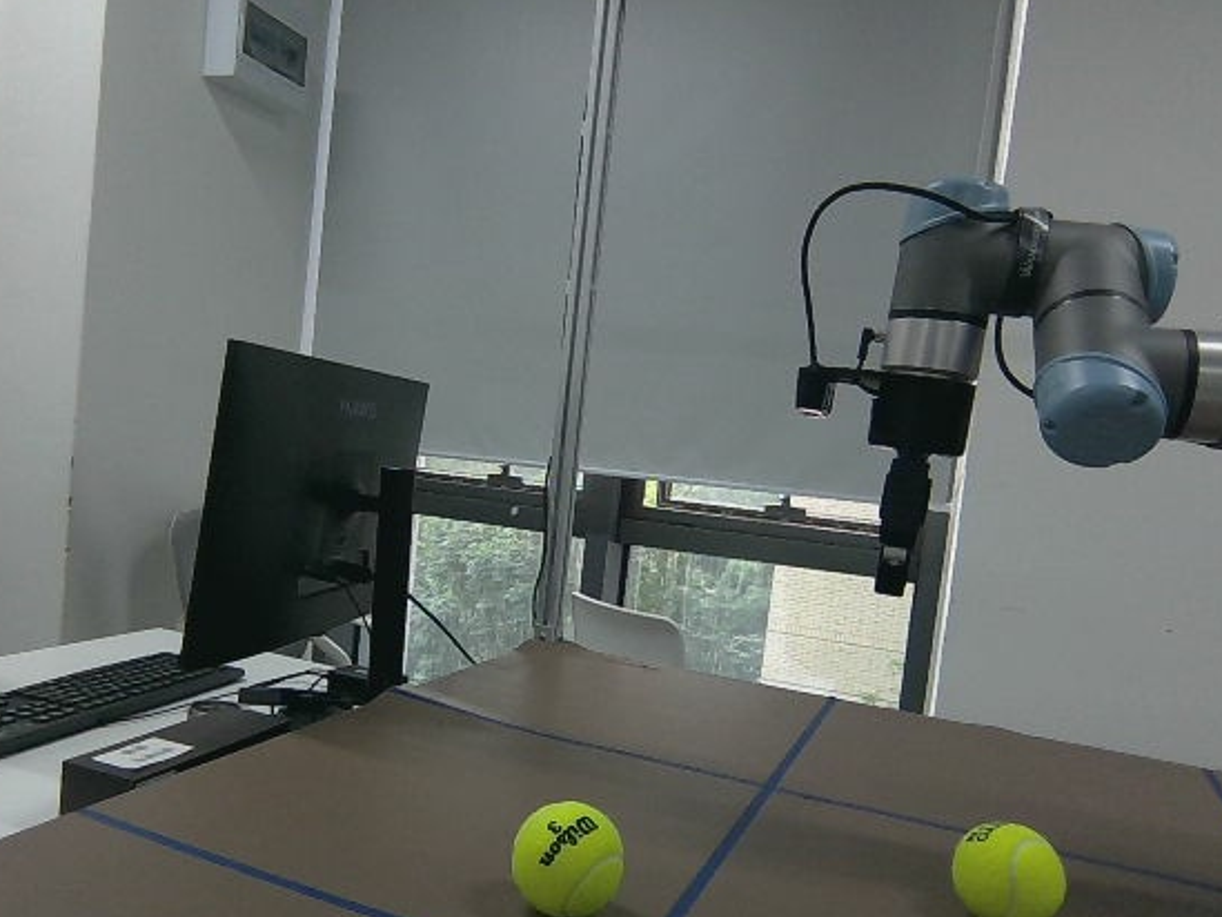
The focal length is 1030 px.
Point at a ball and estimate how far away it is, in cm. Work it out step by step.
Position in the image: (568, 853)
Opposite edges: (513, 860), (622, 860)
Size in pixels = 622 - 513 = 109 px
Actual size ~ 6.6 cm
Distance from the camera = focal length * actual size / size in pixels = 1030 * 6.6 / 109 = 62.4 cm
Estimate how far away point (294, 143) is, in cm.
274.3
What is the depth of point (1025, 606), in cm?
223.6
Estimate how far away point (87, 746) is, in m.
1.130
